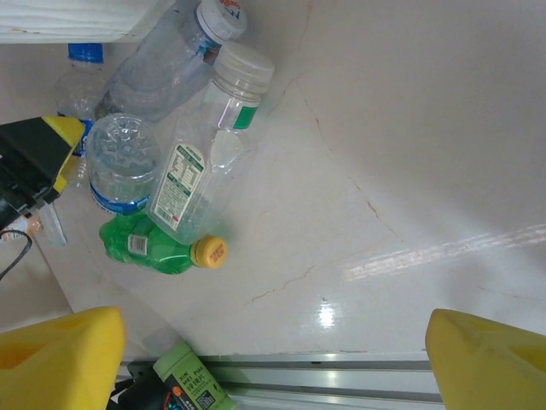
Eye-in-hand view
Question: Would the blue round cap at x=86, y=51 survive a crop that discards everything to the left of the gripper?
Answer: no

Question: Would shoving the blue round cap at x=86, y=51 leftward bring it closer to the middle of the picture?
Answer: no

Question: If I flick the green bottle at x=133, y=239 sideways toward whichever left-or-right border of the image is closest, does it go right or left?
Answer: left

